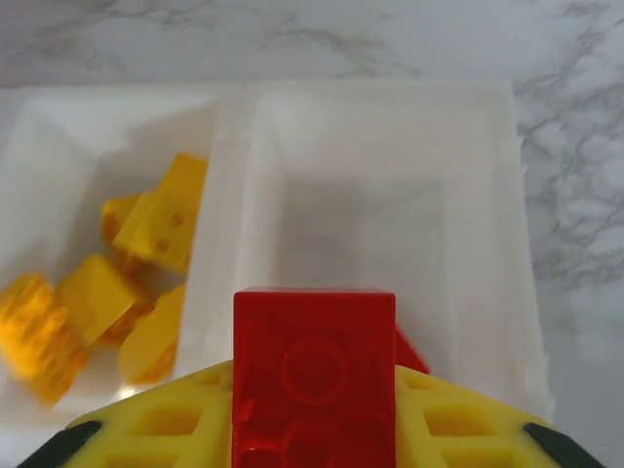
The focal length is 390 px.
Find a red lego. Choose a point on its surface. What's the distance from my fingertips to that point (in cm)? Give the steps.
Where the fingertips would meet: at (314, 385), depth ≈ 9.3 cm
Red lego: at (314, 366), depth ≈ 7.1 cm
Ahead = object depth − fingertip depth = 7.1 − 9.3 = -2.2 cm
Right of the fingertips ≈ 0.0 cm
Down from the fingertips ≈ -1.2 cm
Straight-line distance = √(ahead² + right² + down²) = √((-2.2)² + 0.0² + (-1.2)²) = 2.5 cm
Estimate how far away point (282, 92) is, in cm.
17.6
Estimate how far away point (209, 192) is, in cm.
16.3
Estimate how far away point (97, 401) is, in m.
0.214
